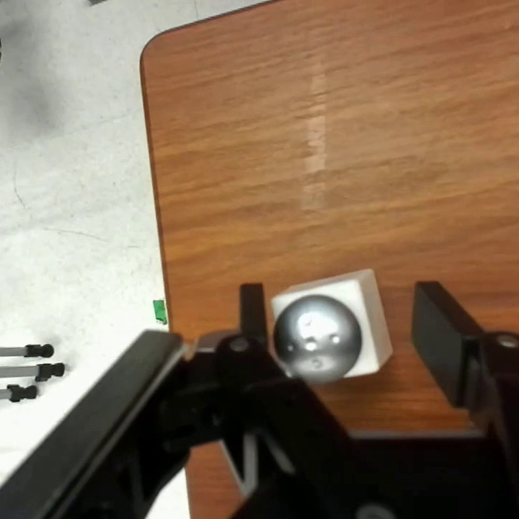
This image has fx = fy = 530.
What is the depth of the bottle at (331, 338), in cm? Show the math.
True span ≈ 3.0 cm
Edges: (318, 281), (340, 378)
Span in the image = √((340 - 318)² + (378 - 281)²) = 99 px
Depth = focal length · true span / span in the image = 530 · 3.0 / 99 = 16.1 cm
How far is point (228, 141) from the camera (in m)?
0.239
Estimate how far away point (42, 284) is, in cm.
110.4
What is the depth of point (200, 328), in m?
0.241
